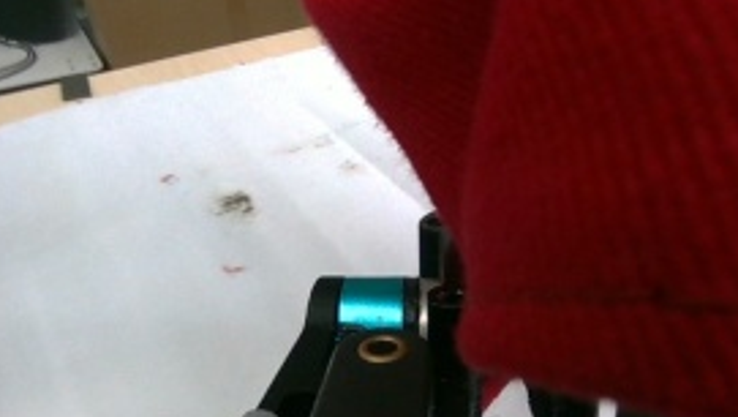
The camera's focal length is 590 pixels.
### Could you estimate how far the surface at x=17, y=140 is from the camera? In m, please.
~0.412 meters.

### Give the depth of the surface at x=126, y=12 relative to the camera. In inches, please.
~68.4 inches.

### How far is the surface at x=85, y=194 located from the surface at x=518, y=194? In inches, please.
~13.7 inches.

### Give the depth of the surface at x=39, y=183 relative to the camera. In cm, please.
~37.1 centimeters.

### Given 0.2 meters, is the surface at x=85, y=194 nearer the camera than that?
No.

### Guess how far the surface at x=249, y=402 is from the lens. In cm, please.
~24.1 centimeters.

